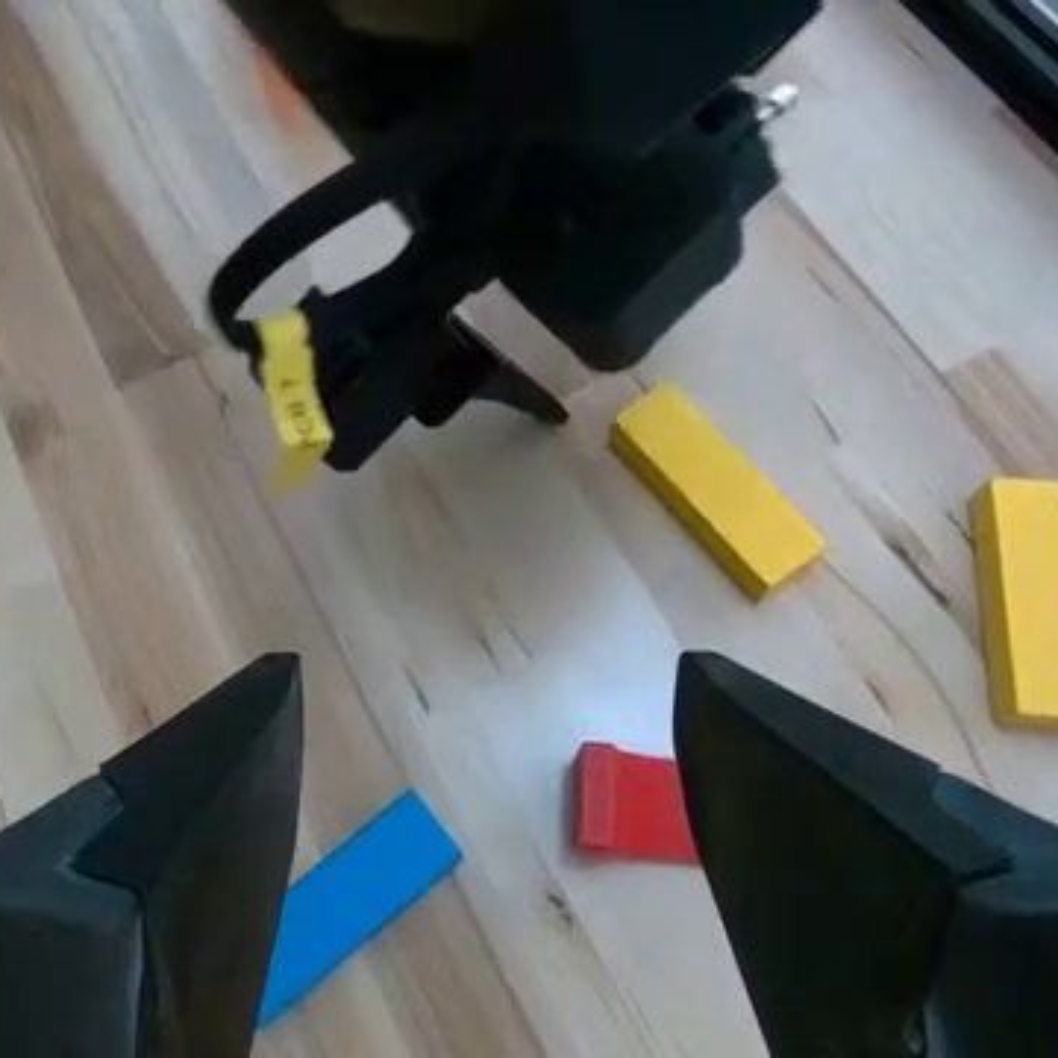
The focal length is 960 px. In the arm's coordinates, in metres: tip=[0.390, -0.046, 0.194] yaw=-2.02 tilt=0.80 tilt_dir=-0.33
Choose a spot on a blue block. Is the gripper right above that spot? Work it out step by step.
Blue block: pixel (398, 856)
Spot straight below the gripper: (510, 864)
Error right in the picture ≈ -0.033 m
Error up in the picture ≈ 0.001 m
Picture right, in the arm's axes = (cos(yaw), sin(yaw)) = (cos(-2.02), sin(-2.02)) = (-0.434, -0.901)
Picture up, in the arm's axes = (-sin(yaw), cos(yaw)) = (0.901, -0.434)
Move = error right · picture right + error up · picture up = -0.033 · (-0.434, -0.901) + 0.001 · (0.901, -0.434) = (0.015, 0.029) m
Goal = tip + move = (0.390, -0.046) + (0.015, 0.029) = (0.405, -0.017) m
Distance to move = √(0.015² + 0.029²) = 0.033 m
Lined up (within 0.02 m)? 0.033 ≥ 0.02, so no
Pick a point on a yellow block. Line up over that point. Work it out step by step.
Yellow block: pixel (756, 533)
Spot straight below the gripper: (510, 864)
Error right in the picture ≈ 0.082 m
Error up in the picture ≈ 0.099 m
Picture right, in the arm's axes = (cos(yaw), sin(yaw)) = (cos(-2.02), sin(-2.02)) = (-0.434, -0.901)
Picture up, in the arm's axes = (-sin(yaw), cos(yaw)) = (0.901, -0.434)
Move = error right · picture right + error up · picture up = 0.082 · (-0.434, -0.901) + 0.099 · (0.901, -0.434) = (0.054, -0.117) m
Goal = tip + move = (0.390, -0.046) + (0.054, -0.117) = (0.444, -0.163) m
Distance to move = √(0.054² + (-0.117)²) = 0.129 m
Lined up before the move (within 0.02 m)? 0.129 ≥ 0.02, so no
